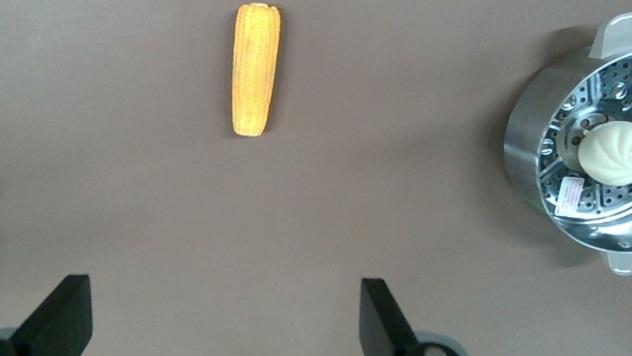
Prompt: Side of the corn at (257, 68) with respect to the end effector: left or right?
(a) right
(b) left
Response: a

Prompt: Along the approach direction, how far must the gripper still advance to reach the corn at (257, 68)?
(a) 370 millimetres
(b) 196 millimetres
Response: a

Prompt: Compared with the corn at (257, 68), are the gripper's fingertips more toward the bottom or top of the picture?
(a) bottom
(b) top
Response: a

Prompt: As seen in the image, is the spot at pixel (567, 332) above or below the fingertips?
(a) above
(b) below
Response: b

